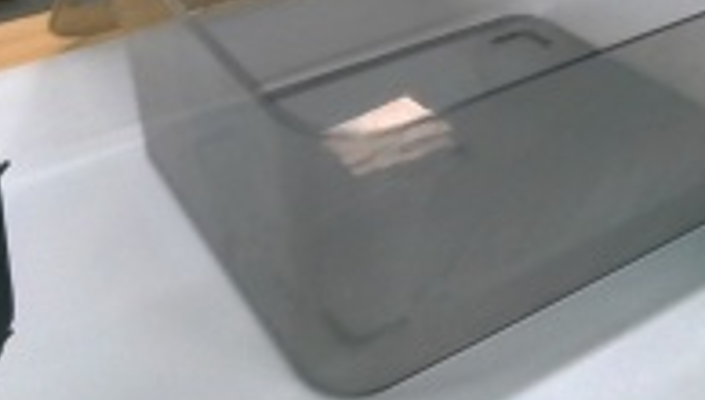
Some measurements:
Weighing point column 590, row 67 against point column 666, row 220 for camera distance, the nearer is point column 590, row 67.
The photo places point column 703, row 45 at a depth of 8.9 inches.
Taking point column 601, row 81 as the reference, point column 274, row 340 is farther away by 1.7 inches.
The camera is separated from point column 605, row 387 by 9.7 inches.
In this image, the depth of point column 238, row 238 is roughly 9.8 inches.
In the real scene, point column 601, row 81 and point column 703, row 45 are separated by 1.6 inches, point to point.
